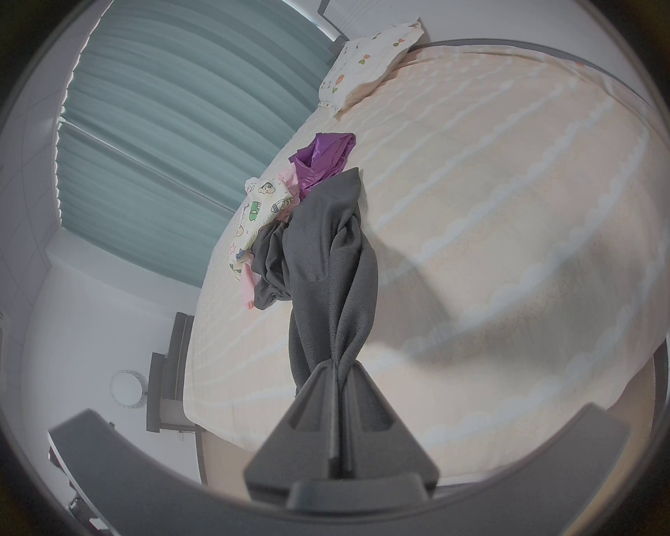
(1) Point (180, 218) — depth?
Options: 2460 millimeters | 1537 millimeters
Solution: 1537 millimeters
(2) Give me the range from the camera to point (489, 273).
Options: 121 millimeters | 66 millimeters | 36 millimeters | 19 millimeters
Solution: 121 millimeters
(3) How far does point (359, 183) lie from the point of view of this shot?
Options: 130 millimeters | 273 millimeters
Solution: 273 millimeters
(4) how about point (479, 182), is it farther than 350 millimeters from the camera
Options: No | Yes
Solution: No
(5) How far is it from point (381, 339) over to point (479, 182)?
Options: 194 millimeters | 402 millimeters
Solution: 194 millimeters
